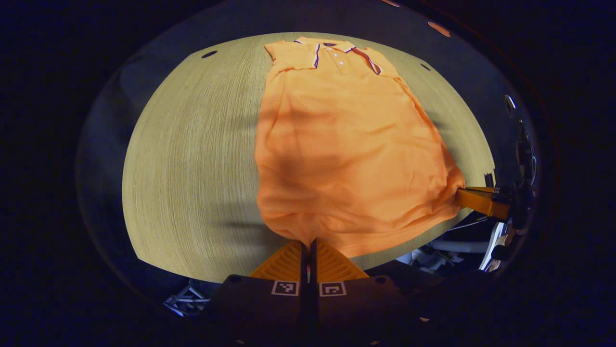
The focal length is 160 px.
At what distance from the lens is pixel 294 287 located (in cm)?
6.2

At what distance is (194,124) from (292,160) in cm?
17.5

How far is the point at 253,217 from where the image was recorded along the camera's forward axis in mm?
167

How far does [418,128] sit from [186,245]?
42.5 cm

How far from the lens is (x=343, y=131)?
0.196 m

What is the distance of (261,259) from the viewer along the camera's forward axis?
0.515 ft

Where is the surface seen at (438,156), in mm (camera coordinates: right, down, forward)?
(234, -42, 200)

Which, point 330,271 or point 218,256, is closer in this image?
point 330,271

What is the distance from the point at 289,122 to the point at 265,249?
0.610 feet

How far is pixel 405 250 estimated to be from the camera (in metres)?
0.178

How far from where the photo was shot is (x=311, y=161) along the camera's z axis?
180 mm

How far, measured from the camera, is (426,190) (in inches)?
7.32

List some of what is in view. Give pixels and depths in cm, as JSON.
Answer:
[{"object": "pale wood-grain table", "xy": [193, 159], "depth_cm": 17.0}, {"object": "orange polo shirt", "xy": [347, 144], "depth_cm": 19.1}]

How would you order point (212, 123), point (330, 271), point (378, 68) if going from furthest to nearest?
point (378, 68)
point (212, 123)
point (330, 271)

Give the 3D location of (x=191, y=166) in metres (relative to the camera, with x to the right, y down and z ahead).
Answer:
(-0.159, -0.016, 0.167)

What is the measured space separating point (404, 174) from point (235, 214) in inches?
9.19

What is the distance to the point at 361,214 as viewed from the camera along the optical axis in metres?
0.169

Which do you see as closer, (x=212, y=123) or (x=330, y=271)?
(x=330, y=271)
